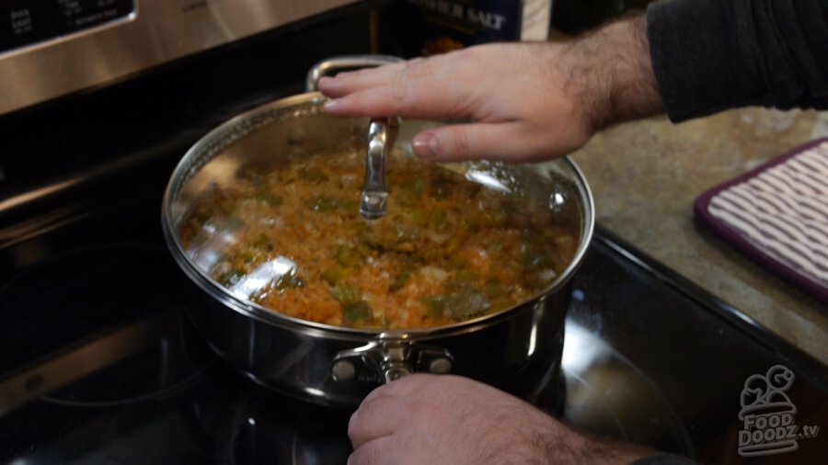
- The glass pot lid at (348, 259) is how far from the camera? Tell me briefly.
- Its depth is about 0.837 metres.
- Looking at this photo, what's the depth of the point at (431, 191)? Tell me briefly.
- Approximately 0.899 metres.
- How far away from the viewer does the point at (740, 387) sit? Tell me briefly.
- I'd estimate 0.875 metres.
